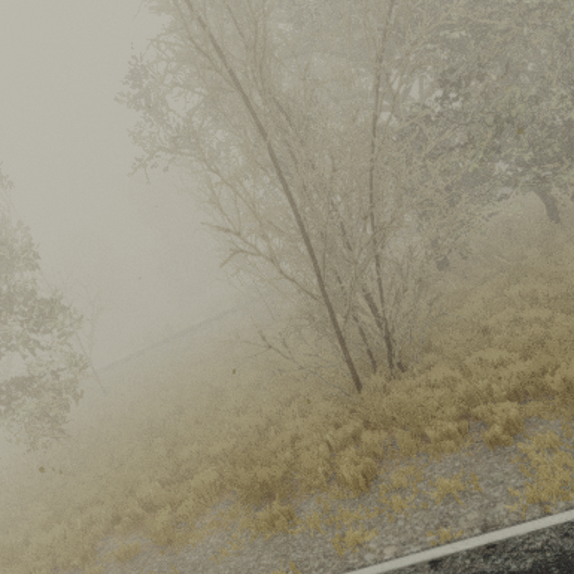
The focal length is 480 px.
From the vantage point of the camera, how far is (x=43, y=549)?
29.2 feet

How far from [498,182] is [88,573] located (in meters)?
15.8

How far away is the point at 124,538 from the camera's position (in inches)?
333

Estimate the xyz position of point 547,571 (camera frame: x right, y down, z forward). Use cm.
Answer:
(239, 265, 436)

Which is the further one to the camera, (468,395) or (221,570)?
(468,395)

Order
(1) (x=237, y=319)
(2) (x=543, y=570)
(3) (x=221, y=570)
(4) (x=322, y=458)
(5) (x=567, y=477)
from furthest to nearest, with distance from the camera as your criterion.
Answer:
1. (1) (x=237, y=319)
2. (4) (x=322, y=458)
3. (3) (x=221, y=570)
4. (5) (x=567, y=477)
5. (2) (x=543, y=570)

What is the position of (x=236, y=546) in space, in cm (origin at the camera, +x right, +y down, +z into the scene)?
(-77, 400, 678)

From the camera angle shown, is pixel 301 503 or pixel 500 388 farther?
pixel 500 388

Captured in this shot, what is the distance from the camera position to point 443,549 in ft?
16.8

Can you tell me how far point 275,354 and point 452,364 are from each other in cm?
829

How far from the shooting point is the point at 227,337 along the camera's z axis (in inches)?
1014

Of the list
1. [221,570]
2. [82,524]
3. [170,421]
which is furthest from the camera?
[170,421]

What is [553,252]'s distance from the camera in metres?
15.0

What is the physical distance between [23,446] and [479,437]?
21.2 m

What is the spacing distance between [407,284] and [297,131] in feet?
12.2

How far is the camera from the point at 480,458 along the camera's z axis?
6820mm

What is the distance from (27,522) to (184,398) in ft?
20.5

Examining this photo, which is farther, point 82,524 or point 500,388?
point 82,524

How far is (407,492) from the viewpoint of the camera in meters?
6.64

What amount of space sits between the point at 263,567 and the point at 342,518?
1319 mm

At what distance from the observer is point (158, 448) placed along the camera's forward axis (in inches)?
461

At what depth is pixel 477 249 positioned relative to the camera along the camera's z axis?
19301 mm

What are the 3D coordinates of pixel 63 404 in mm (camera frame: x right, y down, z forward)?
(-7100, 3734, 14018)
